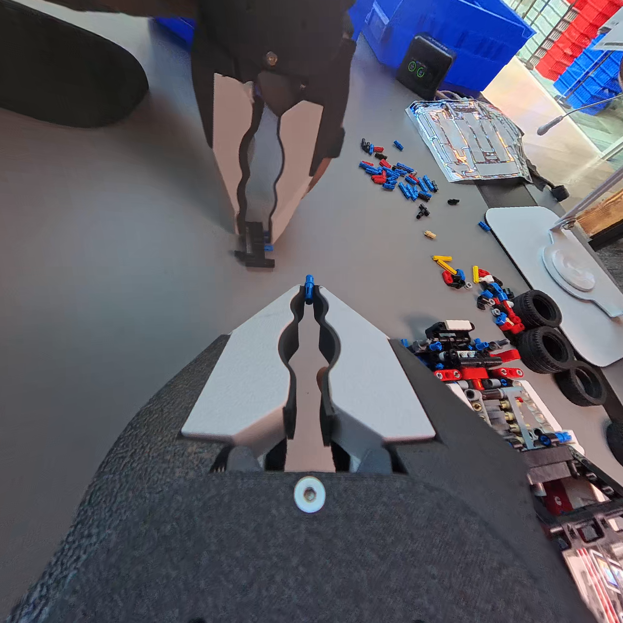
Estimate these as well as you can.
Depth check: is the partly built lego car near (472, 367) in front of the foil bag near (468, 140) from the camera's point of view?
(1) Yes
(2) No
1
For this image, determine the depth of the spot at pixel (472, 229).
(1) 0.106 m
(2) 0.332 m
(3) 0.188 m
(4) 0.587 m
2
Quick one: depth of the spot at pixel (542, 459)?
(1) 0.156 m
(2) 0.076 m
1
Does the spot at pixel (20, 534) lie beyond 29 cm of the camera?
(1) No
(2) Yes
1
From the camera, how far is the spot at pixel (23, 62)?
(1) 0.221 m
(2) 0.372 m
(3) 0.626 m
1
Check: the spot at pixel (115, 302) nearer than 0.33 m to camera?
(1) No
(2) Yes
2
